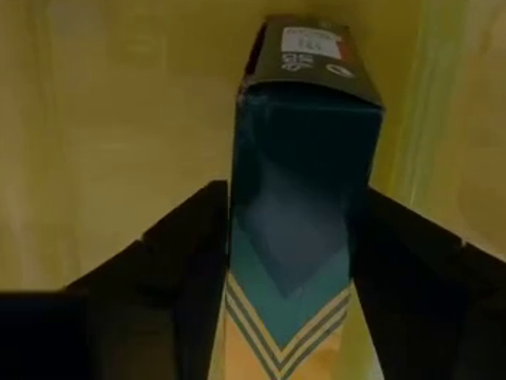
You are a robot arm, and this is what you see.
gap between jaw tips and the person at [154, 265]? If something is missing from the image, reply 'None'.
None
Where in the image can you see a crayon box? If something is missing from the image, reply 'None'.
[300, 152]
